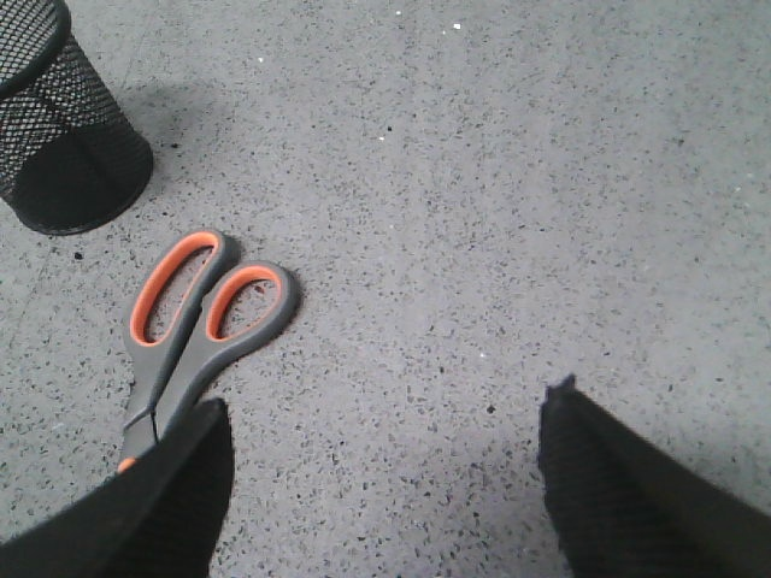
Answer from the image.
<question>What's the vertical misalignment between the gripper heading and the bin at (56, 134), seen in the wrist cam?
A) down by 35 millimeters
B) up by 35 millimeters</question>
<answer>B)</answer>
<question>Relative to my fingertips, how far to the side is the bin at (56, 134)?
A) right by 156 millimeters
B) left by 156 millimeters</question>
<answer>B)</answer>
<question>How much left-right adjustment before the fingers are lined up with the scissors at (193, 330)?
A) left by 91 millimeters
B) right by 91 millimeters</question>
<answer>A)</answer>
<question>Tell me the along-axis distance from the gripper's tips to the scissors at (193, 330).
A) 383 millimeters
B) 154 millimeters
C) 243 millimeters</question>
<answer>B)</answer>
<question>How much approach distance remains between the fingertips and the bin at (56, 134)?
A) 191 millimeters
B) 52 millimeters
C) 100 millimeters
D) 364 millimeters</question>
<answer>A)</answer>
